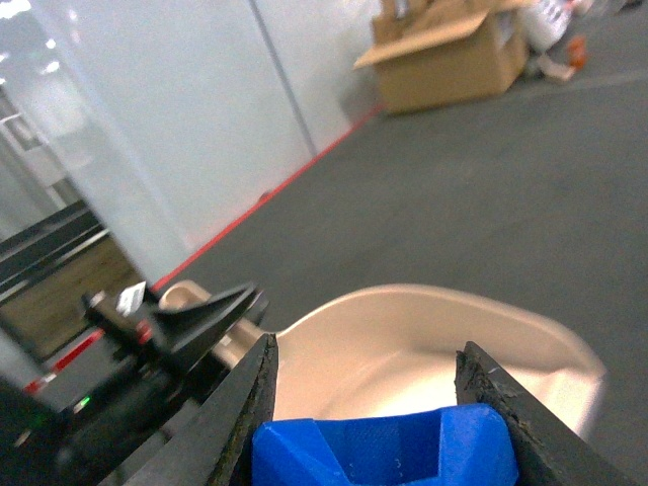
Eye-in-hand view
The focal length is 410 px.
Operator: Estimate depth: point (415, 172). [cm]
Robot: Roughly 102.9 cm
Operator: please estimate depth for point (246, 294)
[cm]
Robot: Roughly 25.9 cm
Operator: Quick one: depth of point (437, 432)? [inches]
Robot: Roughly 2.7 in
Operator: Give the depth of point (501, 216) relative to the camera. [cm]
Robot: Roughly 73.3 cm
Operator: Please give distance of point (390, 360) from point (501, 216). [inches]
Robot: Roughly 21.5 in
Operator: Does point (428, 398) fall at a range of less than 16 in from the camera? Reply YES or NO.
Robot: YES
